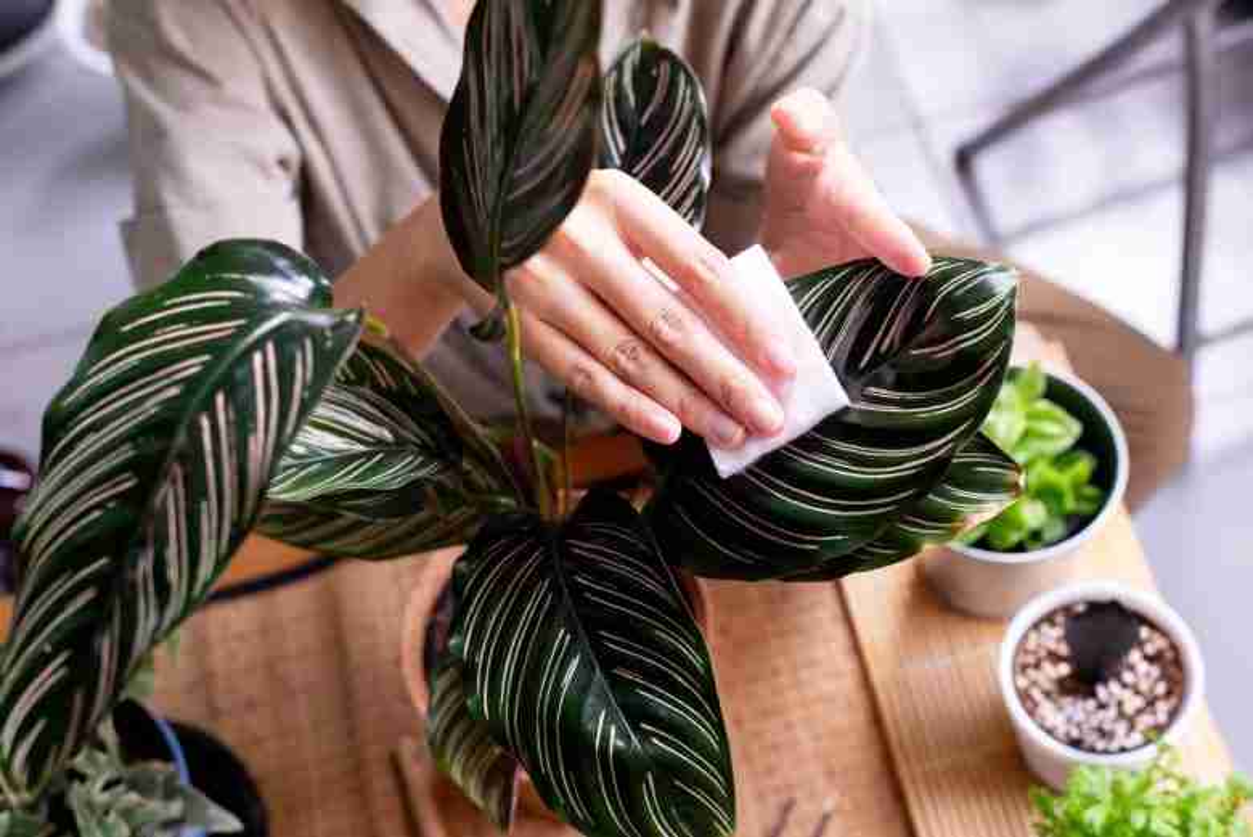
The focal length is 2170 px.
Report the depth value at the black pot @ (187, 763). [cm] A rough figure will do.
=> About 102 cm
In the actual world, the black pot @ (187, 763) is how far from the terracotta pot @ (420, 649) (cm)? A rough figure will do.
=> About 13 cm
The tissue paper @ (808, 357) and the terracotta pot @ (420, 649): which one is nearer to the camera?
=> The tissue paper
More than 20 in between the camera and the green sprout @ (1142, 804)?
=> Yes
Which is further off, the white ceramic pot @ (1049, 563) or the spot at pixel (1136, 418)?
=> The spot at pixel (1136, 418)
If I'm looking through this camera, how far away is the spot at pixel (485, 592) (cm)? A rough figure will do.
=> About 87 cm
